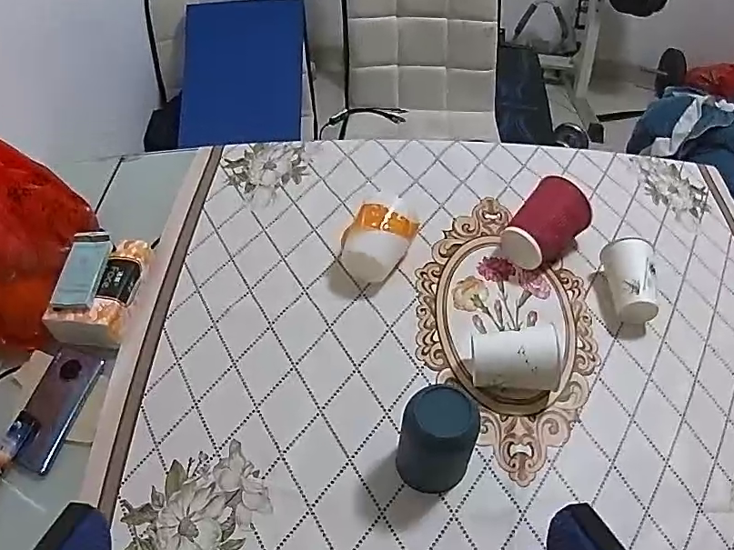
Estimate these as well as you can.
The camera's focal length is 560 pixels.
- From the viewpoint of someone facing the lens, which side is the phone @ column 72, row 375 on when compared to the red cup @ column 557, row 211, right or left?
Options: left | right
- right
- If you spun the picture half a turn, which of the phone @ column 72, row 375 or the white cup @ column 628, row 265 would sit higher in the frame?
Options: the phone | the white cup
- the phone
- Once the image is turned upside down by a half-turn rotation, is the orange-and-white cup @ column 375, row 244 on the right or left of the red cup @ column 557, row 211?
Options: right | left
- right
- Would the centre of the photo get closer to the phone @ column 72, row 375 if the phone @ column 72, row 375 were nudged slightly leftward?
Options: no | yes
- no
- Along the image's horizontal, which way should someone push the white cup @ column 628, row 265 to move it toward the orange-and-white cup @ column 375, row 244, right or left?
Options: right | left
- left
